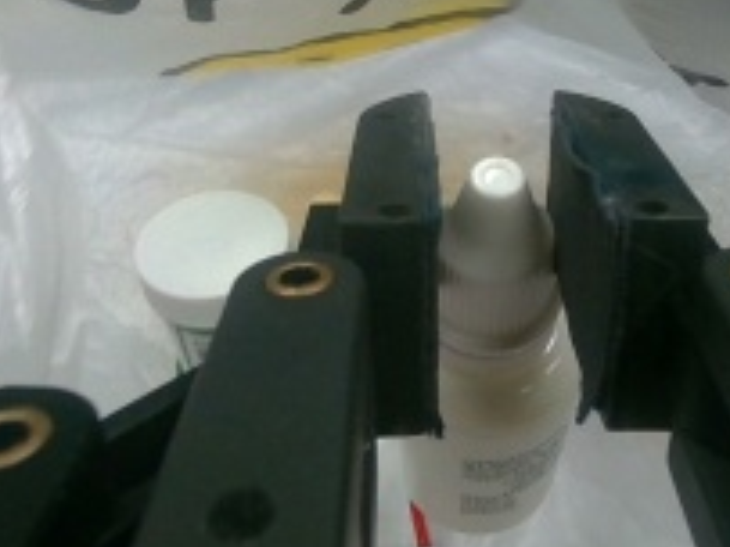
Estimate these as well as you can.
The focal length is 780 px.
(1) hey which is further back, the spot at (113, 527) or the spot at (203, 170)
Answer in JSON.
Solution: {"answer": "spot at (203, 170)"}
(2) hey which is further back, the spot at (490, 541) or the spot at (16, 433)
Answer in JSON.
Solution: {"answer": "spot at (490, 541)"}
(3) hey which is further back, the spot at (641, 516) or the spot at (375, 88)
Answer in JSON.
Solution: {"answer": "spot at (375, 88)"}
(4) I'd like the distance from the camera to the spot at (677, 88). Measure in centimetres. Answer in JSON.
Solution: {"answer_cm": 33.0}
(5) Find the distance between the spot at (113, 527) and the spot at (490, 541). Measure in centimetres. Answer in JSON.
Solution: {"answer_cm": 15.8}
